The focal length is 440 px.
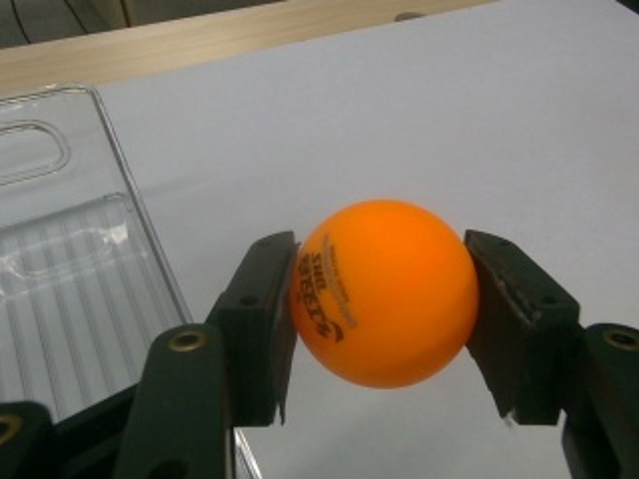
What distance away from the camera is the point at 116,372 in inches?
7.95

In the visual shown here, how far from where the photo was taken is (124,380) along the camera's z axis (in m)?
0.20

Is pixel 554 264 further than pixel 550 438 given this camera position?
Yes

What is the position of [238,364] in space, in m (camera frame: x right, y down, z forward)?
(-0.014, 0.021, 0.075)

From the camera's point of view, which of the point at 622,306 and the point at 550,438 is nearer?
the point at 550,438

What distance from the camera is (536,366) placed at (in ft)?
0.22

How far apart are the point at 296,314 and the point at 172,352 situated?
2.7cm

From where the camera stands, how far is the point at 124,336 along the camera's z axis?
0.21 m

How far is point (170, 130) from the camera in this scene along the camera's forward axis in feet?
0.97

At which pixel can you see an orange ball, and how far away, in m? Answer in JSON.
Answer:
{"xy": [384, 292], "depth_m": 0.068}

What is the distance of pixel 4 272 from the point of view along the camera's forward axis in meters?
0.22

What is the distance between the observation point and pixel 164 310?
0.727ft

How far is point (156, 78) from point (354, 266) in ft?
1.01

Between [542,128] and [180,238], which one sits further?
[542,128]

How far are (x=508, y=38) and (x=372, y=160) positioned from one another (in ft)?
0.78

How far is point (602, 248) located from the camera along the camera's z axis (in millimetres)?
274

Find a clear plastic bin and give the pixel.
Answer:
(12,270)

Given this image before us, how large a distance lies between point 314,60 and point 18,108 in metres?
0.22

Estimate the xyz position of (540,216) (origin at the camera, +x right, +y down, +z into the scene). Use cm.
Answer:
(14.8, -1.5, 28.4)
